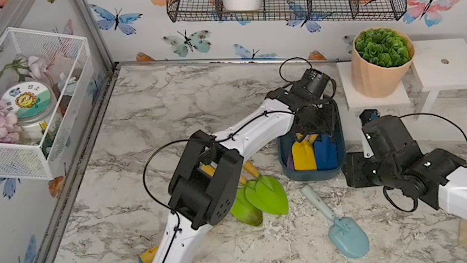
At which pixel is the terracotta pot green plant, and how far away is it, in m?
(382, 57), 0.852 m
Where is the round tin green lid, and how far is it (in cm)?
(33, 103), 66.4 cm
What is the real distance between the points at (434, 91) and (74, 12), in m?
0.968
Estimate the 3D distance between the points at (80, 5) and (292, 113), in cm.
70.2
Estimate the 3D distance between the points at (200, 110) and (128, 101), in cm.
21.6
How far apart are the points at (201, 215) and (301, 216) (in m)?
0.373
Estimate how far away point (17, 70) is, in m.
0.772
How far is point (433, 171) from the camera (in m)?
0.585
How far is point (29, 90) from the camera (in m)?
0.682
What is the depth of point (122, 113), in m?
1.118
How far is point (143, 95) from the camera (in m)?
1.161
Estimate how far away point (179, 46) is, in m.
1.231
